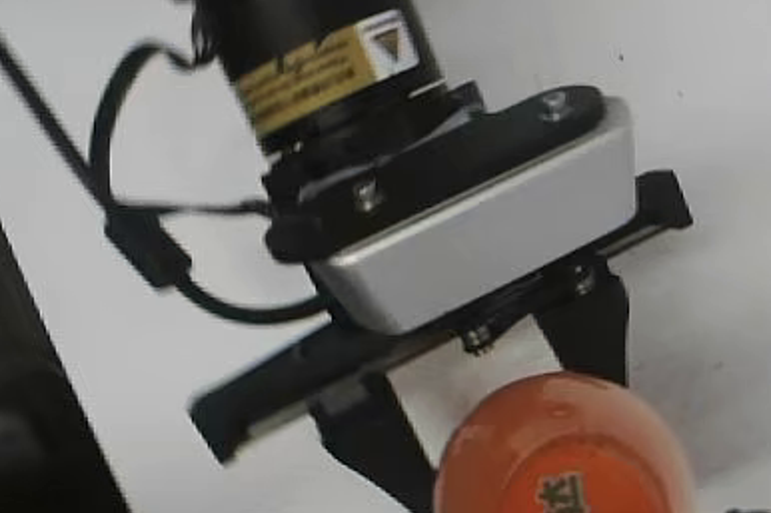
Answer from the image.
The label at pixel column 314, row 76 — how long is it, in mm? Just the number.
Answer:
48
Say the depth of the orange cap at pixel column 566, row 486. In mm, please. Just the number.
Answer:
166
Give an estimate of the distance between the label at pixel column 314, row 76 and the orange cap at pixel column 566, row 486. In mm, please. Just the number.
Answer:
143
